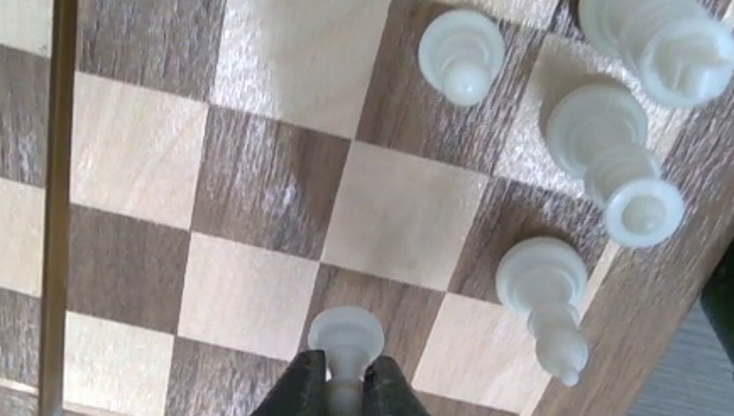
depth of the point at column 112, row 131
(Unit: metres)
0.154 metres
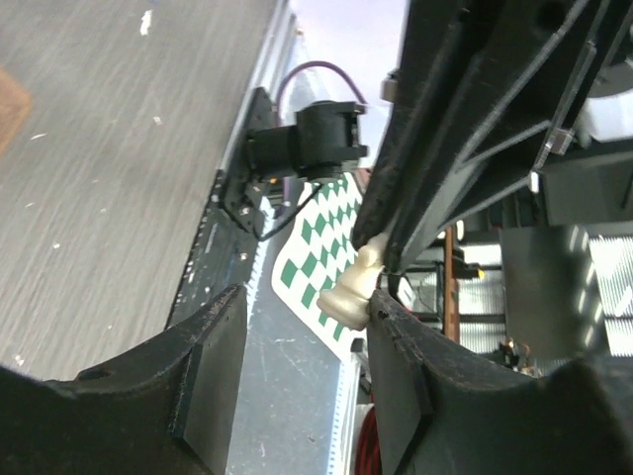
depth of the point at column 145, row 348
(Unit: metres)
0.086 metres
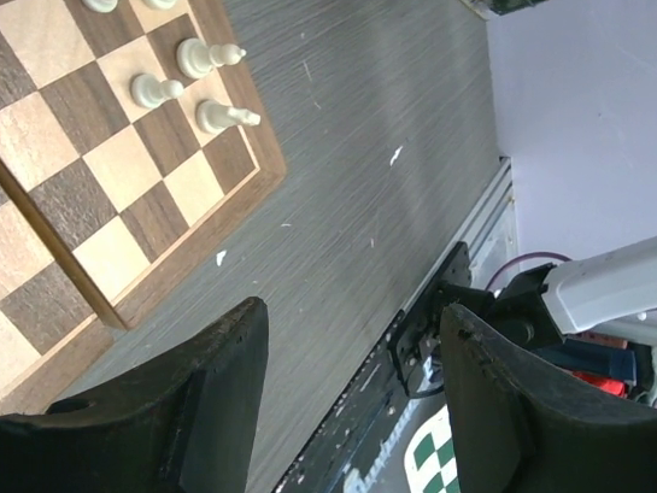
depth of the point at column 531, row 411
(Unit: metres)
0.066 metres
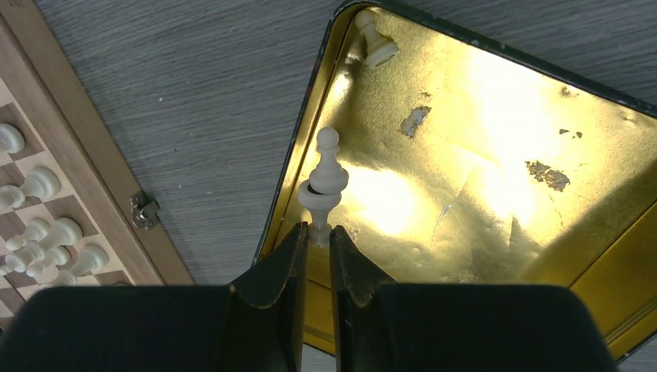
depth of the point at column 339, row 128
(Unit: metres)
0.180 metres
